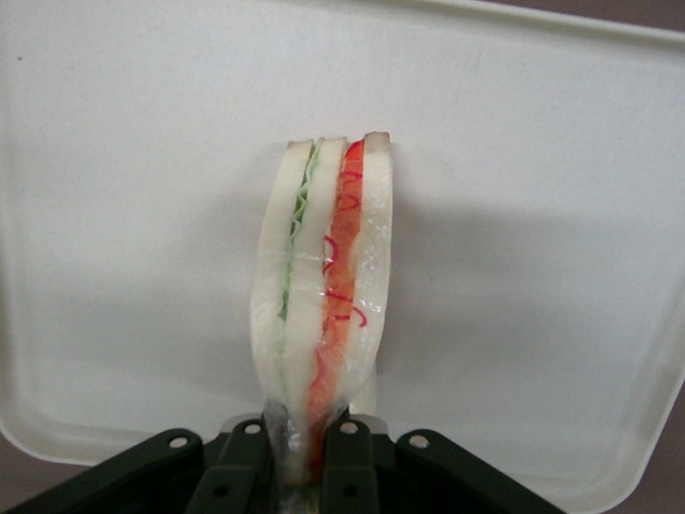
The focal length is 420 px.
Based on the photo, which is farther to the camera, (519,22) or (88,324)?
(88,324)

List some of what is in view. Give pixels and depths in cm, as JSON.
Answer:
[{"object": "sandwich", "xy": [323, 290], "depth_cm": 14.0}]

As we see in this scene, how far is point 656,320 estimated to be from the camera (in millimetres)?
225

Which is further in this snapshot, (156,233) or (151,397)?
(151,397)

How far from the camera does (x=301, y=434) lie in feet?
0.41

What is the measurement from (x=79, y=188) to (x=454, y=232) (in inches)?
7.45

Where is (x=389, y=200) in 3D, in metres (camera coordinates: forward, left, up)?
(0.162, -0.018, 0.022)

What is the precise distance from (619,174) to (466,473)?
0.18 m

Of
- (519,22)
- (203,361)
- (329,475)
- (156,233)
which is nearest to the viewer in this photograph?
(329,475)

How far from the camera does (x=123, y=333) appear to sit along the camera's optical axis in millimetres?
231

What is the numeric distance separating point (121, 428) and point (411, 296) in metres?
0.19

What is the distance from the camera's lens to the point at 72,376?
24.0 cm

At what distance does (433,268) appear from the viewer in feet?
0.72

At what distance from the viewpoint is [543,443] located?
0.25m

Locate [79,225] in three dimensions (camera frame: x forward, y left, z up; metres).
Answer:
(0.214, 0.135, 0.016)

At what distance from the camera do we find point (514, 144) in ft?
0.65

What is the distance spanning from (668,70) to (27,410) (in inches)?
14.89

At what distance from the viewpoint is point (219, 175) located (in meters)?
0.21
